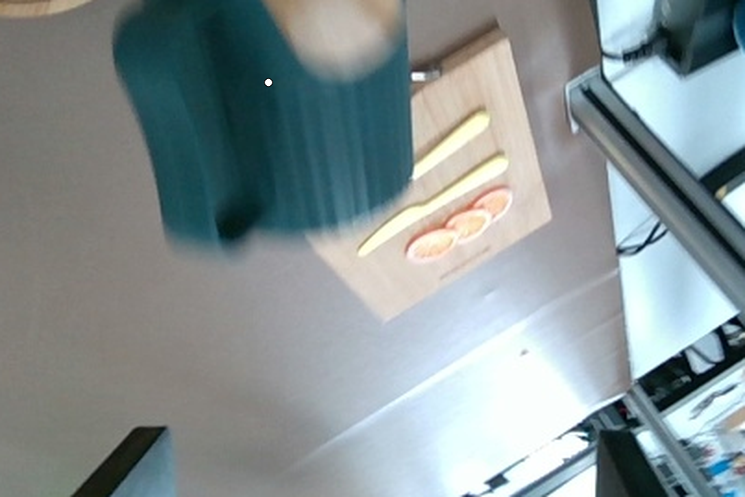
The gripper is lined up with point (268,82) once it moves 0.03 m to the left and 0.09 m up.
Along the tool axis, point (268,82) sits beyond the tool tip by 0.02 m.
